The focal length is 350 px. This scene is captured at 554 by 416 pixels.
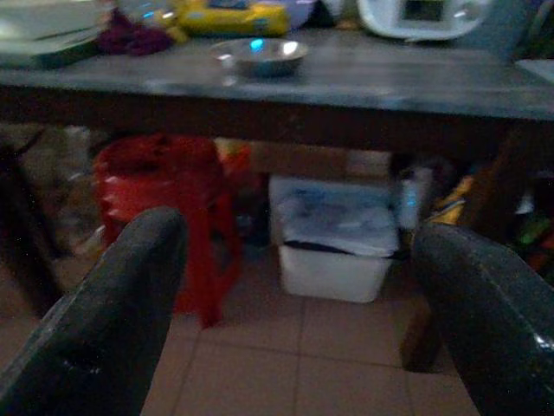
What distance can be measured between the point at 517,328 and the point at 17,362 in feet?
0.267

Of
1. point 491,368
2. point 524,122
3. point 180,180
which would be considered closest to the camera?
point 491,368

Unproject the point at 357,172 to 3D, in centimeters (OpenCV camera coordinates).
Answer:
(23.8, -11.4, 109.7)

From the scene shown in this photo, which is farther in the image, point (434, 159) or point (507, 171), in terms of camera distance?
point (434, 159)

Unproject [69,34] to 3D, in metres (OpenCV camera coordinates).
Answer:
(-0.393, -0.323, 0.643)

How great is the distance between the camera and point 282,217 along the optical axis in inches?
38.81

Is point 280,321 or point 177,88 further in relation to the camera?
point 280,321

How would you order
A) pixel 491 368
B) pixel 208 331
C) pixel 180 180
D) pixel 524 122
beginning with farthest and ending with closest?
pixel 208 331 → pixel 180 180 → pixel 524 122 → pixel 491 368

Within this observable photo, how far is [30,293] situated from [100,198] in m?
0.347

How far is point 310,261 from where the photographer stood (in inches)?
38.02

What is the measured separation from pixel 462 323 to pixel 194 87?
1.599 feet

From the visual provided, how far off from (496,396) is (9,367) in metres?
0.083

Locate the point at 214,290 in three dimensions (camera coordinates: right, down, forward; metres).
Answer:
(-0.180, 0.219, 0.936)

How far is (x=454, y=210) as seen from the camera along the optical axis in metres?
0.892

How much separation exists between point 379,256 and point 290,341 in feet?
1.096

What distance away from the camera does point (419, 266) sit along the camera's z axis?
0.098 meters

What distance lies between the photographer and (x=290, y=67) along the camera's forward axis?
1.744 ft

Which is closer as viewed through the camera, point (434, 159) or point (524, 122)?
point (524, 122)

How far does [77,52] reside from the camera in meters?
0.582

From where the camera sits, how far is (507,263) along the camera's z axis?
0.072 m

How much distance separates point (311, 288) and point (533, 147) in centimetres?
68.8

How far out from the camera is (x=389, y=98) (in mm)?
475

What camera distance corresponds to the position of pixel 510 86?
0.539m
